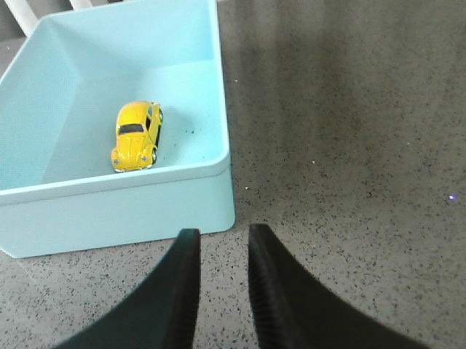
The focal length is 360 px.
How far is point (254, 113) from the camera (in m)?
0.444
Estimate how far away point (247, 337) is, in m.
0.265
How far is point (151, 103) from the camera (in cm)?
43.0
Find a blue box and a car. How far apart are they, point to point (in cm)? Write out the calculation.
Blue box: at (95, 59), depth: about 52.6 cm
Car: at (140, 119), depth: about 40.0 cm
Difference across the image: about 14.1 cm
Depth difference = 52.6 - 40.0 = 12.6 cm
Total distance = sqrt(difference across the image^2 + depth difference^2) = sqrt(14.1^2 + 12.6^2) = 18.9 cm
